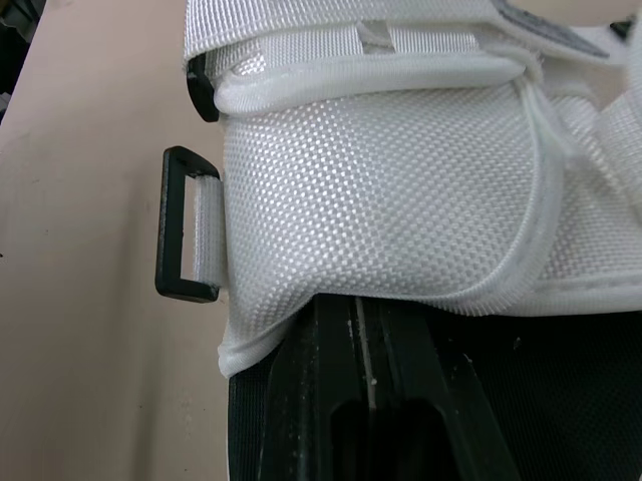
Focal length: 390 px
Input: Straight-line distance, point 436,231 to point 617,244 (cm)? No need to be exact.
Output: Around 4 cm
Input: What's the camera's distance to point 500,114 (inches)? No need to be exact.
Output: Around 3 in
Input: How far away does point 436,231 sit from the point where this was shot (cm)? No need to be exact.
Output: Around 6 cm
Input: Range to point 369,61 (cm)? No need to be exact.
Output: Around 8 cm
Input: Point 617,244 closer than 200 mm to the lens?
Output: Yes
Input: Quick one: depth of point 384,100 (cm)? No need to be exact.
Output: Around 8 cm
